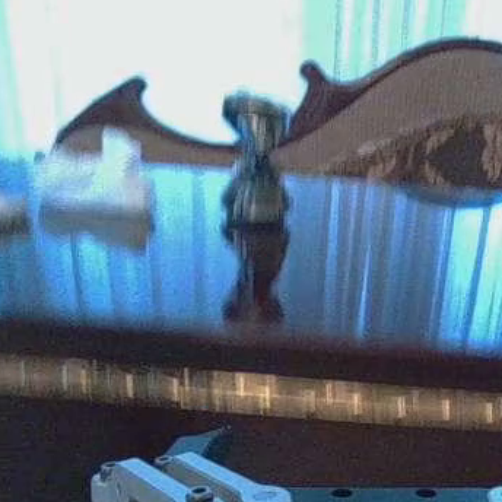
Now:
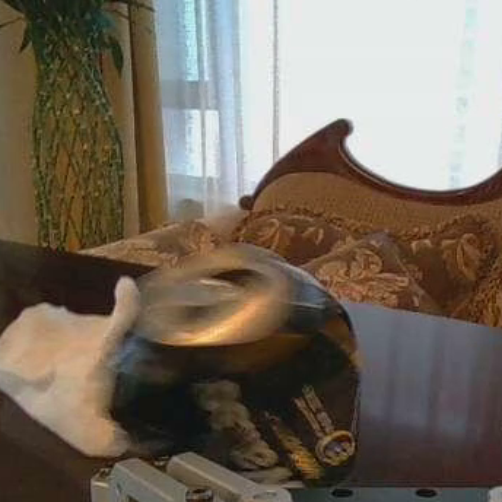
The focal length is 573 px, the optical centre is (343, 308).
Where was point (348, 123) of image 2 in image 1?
[142, 79]
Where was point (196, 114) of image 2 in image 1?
out of view
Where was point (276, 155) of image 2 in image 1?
[59, 110]
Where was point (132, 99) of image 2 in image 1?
out of view
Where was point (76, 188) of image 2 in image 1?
out of view
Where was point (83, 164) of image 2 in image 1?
out of view
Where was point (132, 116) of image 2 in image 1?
out of view
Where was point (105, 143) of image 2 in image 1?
out of view
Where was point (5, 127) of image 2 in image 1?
out of view
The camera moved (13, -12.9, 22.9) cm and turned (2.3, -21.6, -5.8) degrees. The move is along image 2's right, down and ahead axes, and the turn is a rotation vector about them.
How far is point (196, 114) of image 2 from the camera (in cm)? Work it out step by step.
Same point in image 1: out of view, so can't triangulate
Estimated depth ~ 252.9 cm
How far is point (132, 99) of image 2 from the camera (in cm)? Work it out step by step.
Same point in image 1: out of view, so can't triangulate
Estimated depth ~ 245.4 cm
